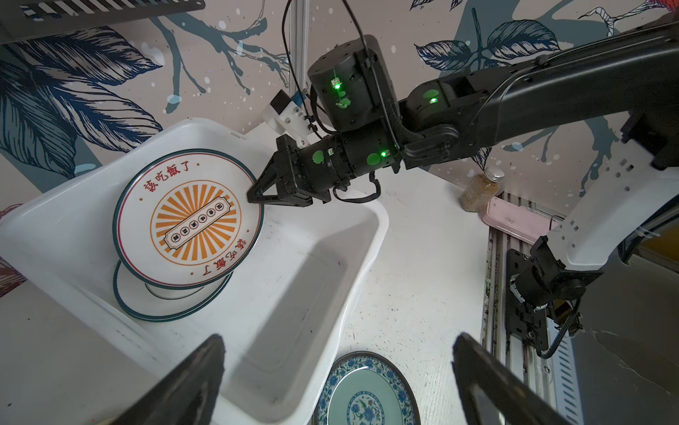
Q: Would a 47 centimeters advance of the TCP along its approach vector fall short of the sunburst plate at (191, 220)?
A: no
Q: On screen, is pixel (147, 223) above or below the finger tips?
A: above
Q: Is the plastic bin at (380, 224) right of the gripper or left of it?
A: right
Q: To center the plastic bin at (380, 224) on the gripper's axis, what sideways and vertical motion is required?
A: 7.0 centimeters to the right, then 10.0 centimeters down
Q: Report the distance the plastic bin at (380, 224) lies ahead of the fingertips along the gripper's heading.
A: 25.8 centimeters
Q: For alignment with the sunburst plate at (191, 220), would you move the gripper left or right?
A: left
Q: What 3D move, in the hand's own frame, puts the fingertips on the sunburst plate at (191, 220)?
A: 18.7 centimeters to the left, then 6.6 centimeters down, then 21.2 centimeters forward
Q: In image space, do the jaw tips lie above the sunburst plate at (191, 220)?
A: no
